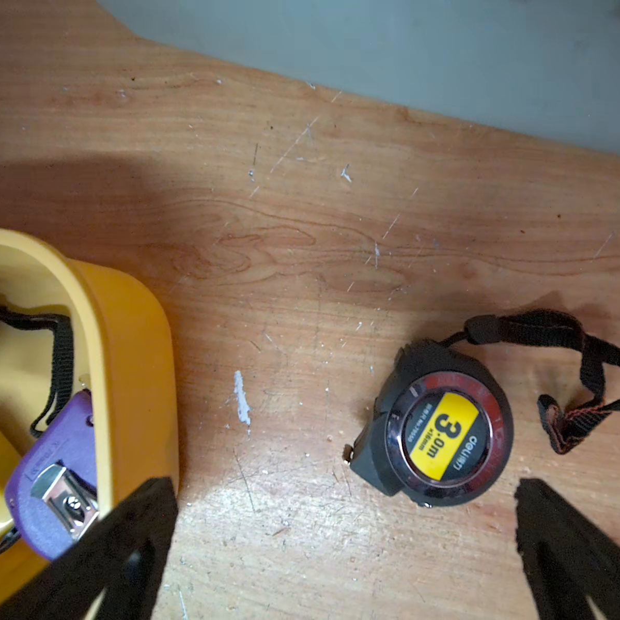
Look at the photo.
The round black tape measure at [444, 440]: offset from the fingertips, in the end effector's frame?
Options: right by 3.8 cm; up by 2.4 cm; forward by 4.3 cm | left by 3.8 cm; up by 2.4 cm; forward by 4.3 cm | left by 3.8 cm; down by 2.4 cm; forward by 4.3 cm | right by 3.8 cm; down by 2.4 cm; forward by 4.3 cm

right by 3.8 cm; down by 2.4 cm; forward by 4.3 cm

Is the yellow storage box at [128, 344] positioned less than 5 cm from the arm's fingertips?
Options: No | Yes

No

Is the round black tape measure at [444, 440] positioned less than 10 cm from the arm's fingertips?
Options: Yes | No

Yes

